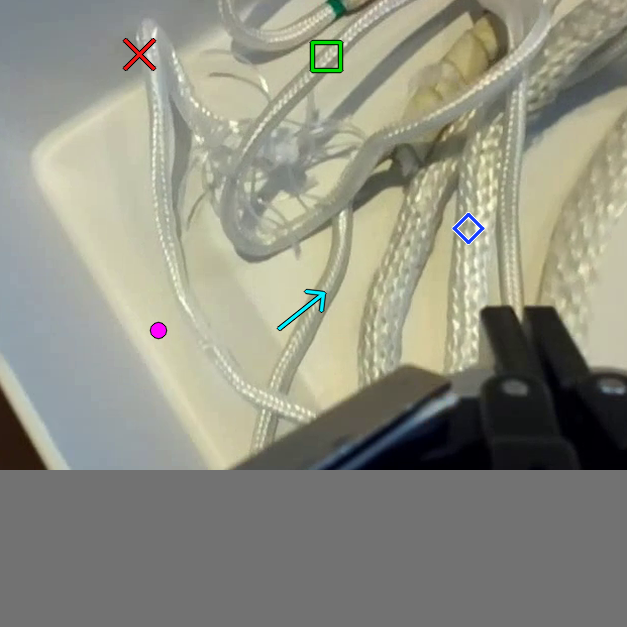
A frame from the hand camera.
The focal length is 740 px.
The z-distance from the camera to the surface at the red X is 263 mm.
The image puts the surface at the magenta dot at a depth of 259 mm.
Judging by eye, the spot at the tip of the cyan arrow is 252 mm from the camera.
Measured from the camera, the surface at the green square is 272 mm away.
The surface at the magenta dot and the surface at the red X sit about 94 mm from each other.
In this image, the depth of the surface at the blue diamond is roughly 236 mm.
